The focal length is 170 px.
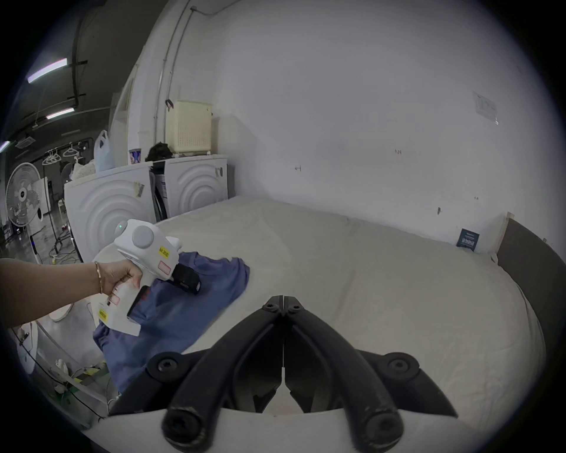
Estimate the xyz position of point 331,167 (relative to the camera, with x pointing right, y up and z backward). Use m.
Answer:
(0.316, 0.385, -1.013)

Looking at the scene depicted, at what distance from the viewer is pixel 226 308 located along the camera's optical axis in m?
0.340

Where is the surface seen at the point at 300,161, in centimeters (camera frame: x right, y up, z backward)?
(12.4, 45.3, -110.9)

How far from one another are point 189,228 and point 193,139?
3.049 feet

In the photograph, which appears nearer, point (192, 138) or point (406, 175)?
point (406, 175)

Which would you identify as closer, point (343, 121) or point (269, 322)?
point (269, 322)

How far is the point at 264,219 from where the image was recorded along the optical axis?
2.772 feet

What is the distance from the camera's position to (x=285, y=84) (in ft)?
3.093

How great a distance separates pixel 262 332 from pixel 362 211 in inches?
42.31

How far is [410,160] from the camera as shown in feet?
2.442

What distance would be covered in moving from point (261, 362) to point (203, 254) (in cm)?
53.1

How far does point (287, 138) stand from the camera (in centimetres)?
109.5

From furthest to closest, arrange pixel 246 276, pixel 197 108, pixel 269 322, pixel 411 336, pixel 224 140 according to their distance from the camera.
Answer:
1. pixel 224 140
2. pixel 197 108
3. pixel 246 276
4. pixel 411 336
5. pixel 269 322

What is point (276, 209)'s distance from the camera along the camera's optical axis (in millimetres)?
997

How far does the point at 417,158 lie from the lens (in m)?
0.713

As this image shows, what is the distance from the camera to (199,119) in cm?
112.7

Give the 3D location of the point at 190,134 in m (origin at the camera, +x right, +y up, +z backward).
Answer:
(-0.764, 0.762, -1.120)

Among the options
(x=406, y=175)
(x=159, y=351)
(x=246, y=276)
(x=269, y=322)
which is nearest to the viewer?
(x=269, y=322)

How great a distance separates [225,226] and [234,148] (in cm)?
96.4

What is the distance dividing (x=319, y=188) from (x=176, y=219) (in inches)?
35.65

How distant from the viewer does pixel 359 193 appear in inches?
38.36

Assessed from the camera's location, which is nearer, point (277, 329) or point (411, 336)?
point (277, 329)

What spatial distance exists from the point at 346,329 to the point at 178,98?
2403 mm
